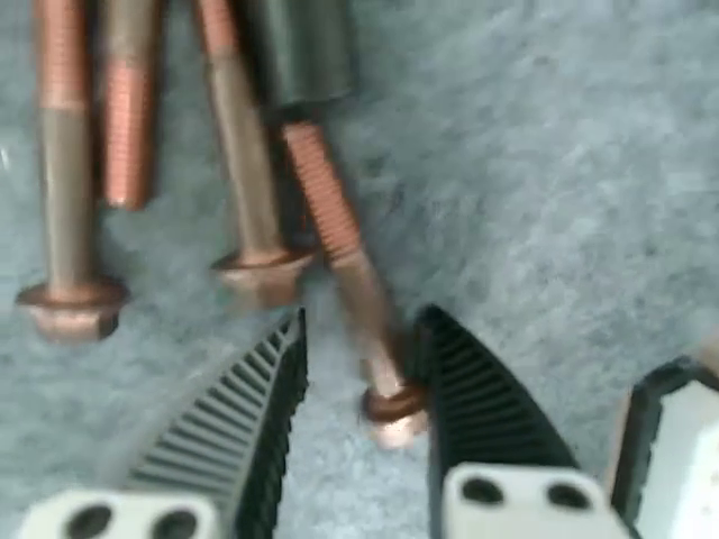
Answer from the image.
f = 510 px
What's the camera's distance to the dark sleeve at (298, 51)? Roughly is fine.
The depth is 0.09 m.

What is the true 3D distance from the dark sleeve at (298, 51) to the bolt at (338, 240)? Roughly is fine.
I get 0.04 m.

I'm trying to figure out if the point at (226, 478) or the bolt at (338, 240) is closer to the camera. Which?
Pretty sure it's the point at (226, 478).

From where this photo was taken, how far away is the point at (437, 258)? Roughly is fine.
Approximately 0.12 m.

